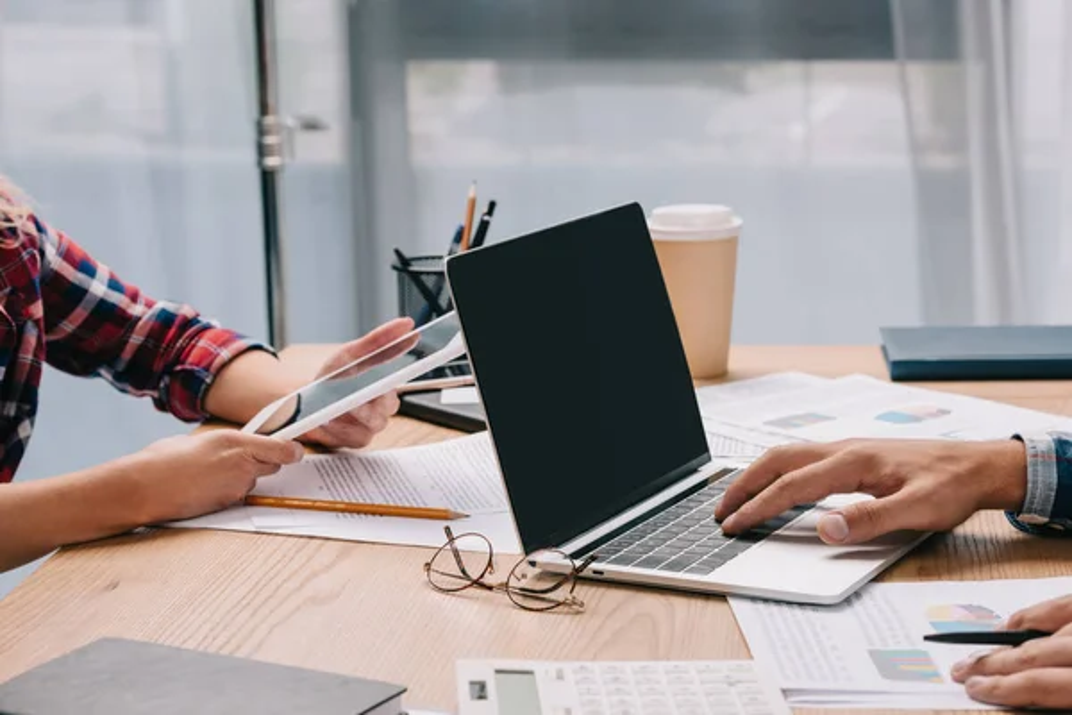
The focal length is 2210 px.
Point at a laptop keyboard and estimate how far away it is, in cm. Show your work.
Location: (688, 537)
Edges: (595, 562), (813, 504)
Span in the image = sqrt((813 - 595)^2 + (562 - 504)^2) = 226 px
Real span ≈ 16.4 cm
Depth = focal length * real span / span in the image = 2210 * 16.4 / 226 = 160.4 cm
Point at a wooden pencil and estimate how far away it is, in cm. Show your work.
Location: (352, 508)
Edges: (245, 499), (467, 515)
Span in the image = sqrt((467 - 245)^2 + (515 - 499)^2) = 223 px
Real span ≈ 17.3 cm
Depth = focal length * real span / span in the image = 2210 * 17.3 / 223 = 171.4 cm
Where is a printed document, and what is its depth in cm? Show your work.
Location: (385, 483)
Edges: (170, 526), (502, 487)
Span in the image = sqrt((502 - 170)^2 + (526 - 487)^2) = 334 px
Real span ≈ 27.3 cm
Depth = focal length * real span / span in the image = 2210 * 27.3 / 334 = 180.6 cm
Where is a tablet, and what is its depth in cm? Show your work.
Location: (370, 379)
Edges: (243, 431), (461, 340)
Span in the image = sqrt((461 - 243)^2 + (431 - 340)^2) = 236 px
Real span ≈ 19.4 cm
Depth = focal length * real span / span in the image = 2210 * 19.4 / 236 = 181.7 cm
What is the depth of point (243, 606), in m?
1.537
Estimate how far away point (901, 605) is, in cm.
150.2
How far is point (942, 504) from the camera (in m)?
1.618
